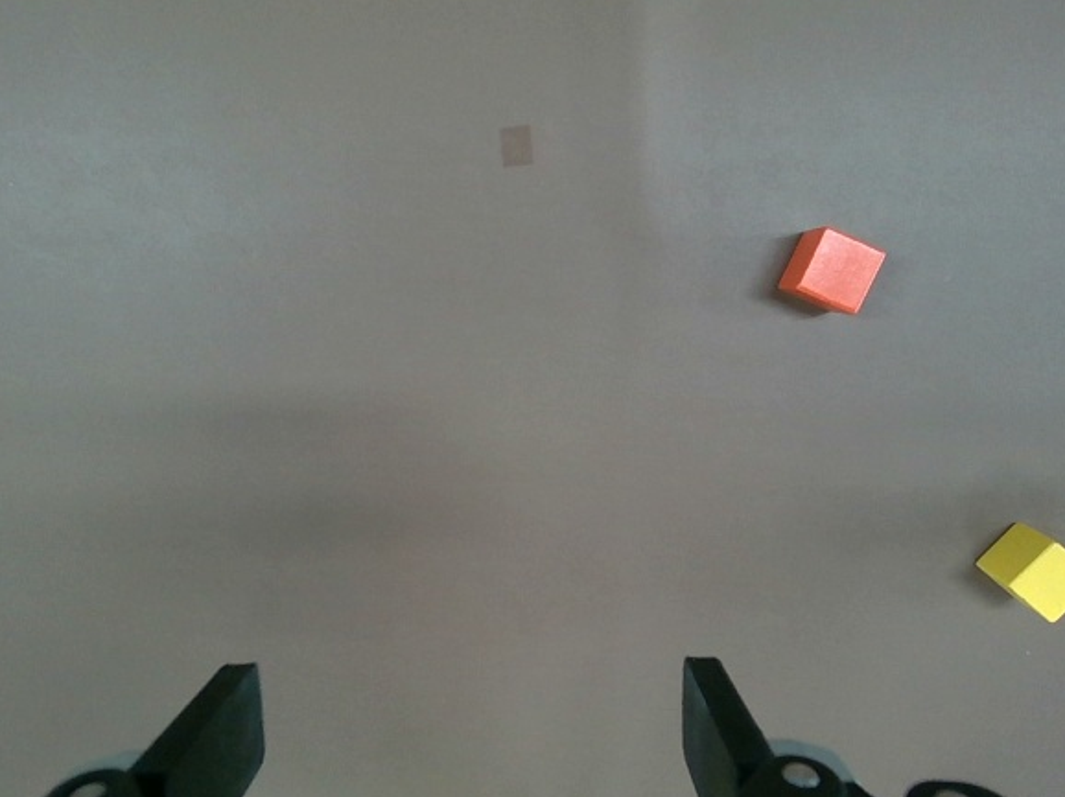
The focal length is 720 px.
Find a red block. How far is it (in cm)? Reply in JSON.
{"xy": [833, 267], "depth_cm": 51.7}
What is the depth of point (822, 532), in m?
0.60
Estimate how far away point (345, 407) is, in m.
0.60
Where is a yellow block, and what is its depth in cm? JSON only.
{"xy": [1025, 560], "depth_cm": 56.0}
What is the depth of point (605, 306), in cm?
57.4
